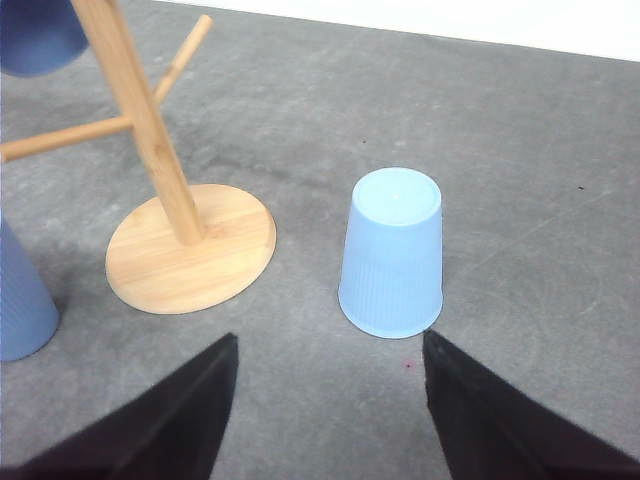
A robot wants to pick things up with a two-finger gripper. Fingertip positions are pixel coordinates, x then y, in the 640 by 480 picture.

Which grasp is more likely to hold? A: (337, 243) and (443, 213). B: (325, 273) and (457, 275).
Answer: A

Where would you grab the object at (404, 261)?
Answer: [[332, 233], [456, 242]]

